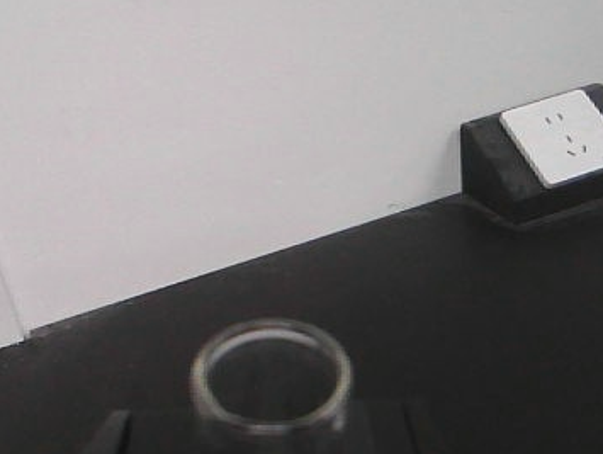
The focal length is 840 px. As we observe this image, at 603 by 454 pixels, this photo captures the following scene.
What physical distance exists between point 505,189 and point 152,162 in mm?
300

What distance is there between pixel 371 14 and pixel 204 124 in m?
0.17

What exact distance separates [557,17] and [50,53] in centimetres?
44.3

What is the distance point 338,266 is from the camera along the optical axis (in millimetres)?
707

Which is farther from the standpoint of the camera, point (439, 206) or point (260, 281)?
point (439, 206)

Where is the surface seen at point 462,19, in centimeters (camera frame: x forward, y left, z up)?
(73.3, -13.7, 17.7)

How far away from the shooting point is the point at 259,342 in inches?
3.52

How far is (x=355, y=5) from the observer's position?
0.69 metres

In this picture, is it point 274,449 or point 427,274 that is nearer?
point 274,449

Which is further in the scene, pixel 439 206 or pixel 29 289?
pixel 439 206

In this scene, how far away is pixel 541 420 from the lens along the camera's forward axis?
20.04 inches

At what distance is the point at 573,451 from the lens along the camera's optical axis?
48.3cm

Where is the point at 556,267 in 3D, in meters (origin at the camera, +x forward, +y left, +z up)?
(0.659, -0.197, -0.032)

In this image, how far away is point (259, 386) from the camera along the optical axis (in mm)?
92

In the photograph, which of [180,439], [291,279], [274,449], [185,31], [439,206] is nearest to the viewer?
[274,449]

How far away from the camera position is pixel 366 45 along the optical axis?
708 mm

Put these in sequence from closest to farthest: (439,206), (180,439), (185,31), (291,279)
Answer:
1. (180,439)
2. (185,31)
3. (291,279)
4. (439,206)

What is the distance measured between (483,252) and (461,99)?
151 mm

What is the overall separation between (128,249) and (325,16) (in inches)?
9.87

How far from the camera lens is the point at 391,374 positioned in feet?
1.87

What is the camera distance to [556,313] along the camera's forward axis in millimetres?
606

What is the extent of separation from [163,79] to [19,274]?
0.20 m

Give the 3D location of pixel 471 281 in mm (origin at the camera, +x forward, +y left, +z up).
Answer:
(659, -132, -43)
